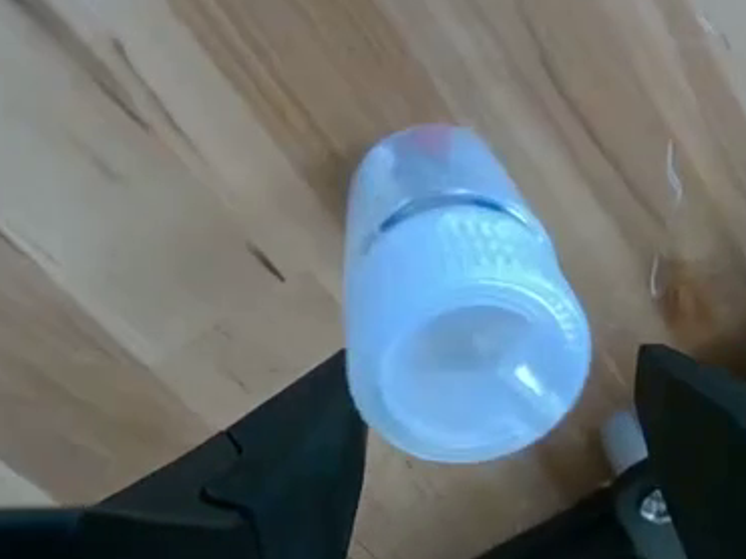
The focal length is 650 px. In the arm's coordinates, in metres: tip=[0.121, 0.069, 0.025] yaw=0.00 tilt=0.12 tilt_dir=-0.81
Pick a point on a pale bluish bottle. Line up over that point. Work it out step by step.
Pale bluish bottle: pixel (455, 296)
Going straight down, the gripper lands at: (485, 265)
Error right in the picture: about -0.012 m
Error up in the picture: about 0.026 m (measured in the arm's xy plane; from this camera angle, the point appears below the landing spot)
Picture right, in the arm's axes = (cos(yaw), sin(yaw)) = (cos(0.00), sin(0.00)) = (1.000, 0.000)
Picture up, in the arm's axes = (-sin(yaw), cos(yaw)) = (0.000, 1.000)
Move = error right * picture right + error up * picture up = -0.012 * (1.000, 0.000) + 0.026 * (0.000, 1.000) = (-0.012, 0.026) m
New position = tip + move = (0.121, 0.069) + (-0.012, 0.026) = (0.109, 0.095) m
Length of the move = sqrt((-0.012)^2 + 0.026^2) = 0.029 m
Lined up before the move (within 0.02 m)? 0.029 >= 0.02, so no
